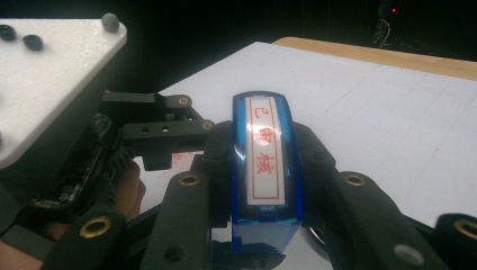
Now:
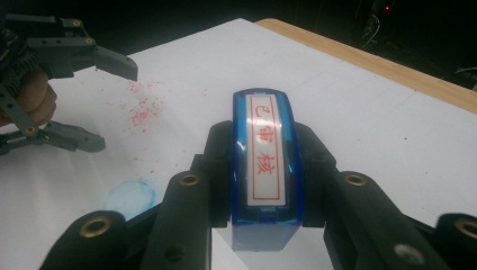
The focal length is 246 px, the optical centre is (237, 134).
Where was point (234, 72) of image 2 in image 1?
hidden
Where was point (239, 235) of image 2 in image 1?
moved
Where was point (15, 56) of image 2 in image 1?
moved
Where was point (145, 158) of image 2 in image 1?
hidden
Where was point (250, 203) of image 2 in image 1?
moved
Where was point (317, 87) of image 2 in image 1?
[363, 96]
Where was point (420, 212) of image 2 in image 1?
out of view
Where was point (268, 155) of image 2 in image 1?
moved
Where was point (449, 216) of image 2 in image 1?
on the gripper
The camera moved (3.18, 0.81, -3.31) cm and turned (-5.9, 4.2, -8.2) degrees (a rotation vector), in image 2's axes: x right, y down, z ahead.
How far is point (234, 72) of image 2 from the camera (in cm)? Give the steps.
Match in image 1: hidden, so can't triangulate
Estimated depth ≈ 39.7 cm
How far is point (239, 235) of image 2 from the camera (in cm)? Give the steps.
Match in image 1: it moved, so can't triangulate
Estimated depth ≈ 8.5 cm
